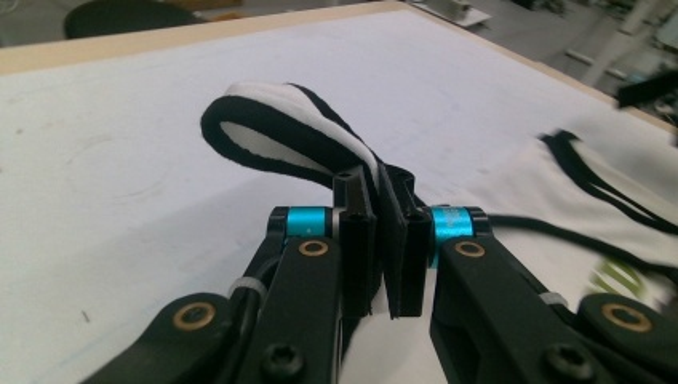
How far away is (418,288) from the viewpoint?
3.34 inches

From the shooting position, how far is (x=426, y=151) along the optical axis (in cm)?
25.7

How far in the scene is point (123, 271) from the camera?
0.145m

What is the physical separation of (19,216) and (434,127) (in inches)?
10.41

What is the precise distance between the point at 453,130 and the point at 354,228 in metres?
0.233

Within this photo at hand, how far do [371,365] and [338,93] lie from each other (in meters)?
0.214

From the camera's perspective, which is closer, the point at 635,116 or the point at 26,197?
the point at 26,197

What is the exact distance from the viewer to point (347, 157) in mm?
116

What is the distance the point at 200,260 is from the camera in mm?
157

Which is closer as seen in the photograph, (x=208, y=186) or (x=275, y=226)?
(x=275, y=226)

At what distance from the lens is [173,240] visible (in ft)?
0.526

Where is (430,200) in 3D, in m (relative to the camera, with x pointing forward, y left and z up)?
(0.218, -0.058, -0.005)

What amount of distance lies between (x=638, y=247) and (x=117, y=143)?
1.090 ft

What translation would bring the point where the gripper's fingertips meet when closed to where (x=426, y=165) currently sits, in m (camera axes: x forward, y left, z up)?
(0.131, -0.051, 0.026)

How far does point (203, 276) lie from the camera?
0.497 ft

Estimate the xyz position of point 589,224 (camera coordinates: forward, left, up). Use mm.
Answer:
(235, -170, -22)

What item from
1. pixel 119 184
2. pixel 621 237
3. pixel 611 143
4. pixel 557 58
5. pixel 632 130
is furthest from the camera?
pixel 557 58

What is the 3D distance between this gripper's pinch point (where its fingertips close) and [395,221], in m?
0.028

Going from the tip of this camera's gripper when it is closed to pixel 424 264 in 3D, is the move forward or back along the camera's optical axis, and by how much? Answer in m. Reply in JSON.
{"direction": "back", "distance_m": 0.031}

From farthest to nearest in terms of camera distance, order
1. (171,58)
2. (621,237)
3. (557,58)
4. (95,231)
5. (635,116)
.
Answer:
(557,58) → (635,116) → (171,58) → (621,237) → (95,231)

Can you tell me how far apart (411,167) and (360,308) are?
0.166 metres

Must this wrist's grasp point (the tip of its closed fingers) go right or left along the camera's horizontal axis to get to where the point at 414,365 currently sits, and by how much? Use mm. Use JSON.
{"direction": "right", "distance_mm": 22}

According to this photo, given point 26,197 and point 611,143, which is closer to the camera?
point 26,197

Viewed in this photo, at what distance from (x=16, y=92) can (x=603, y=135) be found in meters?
0.487

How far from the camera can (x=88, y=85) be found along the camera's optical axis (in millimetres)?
228

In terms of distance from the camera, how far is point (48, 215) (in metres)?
0.156

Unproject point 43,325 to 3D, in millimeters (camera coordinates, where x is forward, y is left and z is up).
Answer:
(125, 107, -48)
